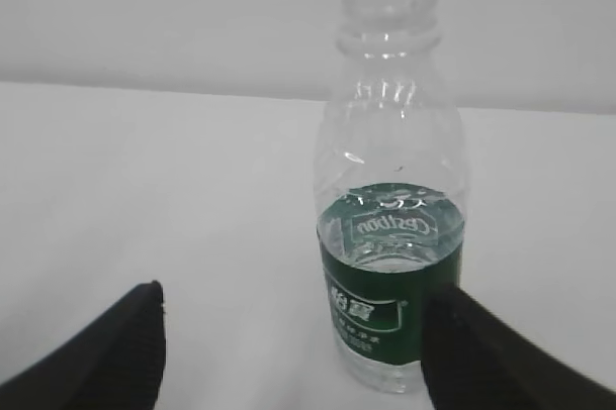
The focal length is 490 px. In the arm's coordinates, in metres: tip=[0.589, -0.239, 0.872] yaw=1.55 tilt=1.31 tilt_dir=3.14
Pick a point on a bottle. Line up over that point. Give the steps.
Bottle: at (393, 175)
Spot straight below the gripper: below the image
Offset right in the image ~ 0.036 m
Offset up in the image ~ 0.056 m
Image right, in the arm's axes = (cos(yaw), sin(yaw)) = (cos(1.55), sin(1.55)) = (0.021, 1.000)
Image up, in the arm's axes = (-sin(yaw), cos(yaw)) = (-1.000, 0.021)
Move = offset right * image right + offset up * image up = 0.036 * (0.021, 1.000) + 0.056 * (-1.000, 0.021) = (-0.055, 0.037) m
Goal = tip + move = (0.589, -0.239) + (-0.055, 0.037) = (0.534, -0.202) m
Length of the move = sqrt((-0.055)**2 + 0.037**2) = 0.066 m
Lined up before moving (within 0.02 m)? 0.066 >= 0.02, so no
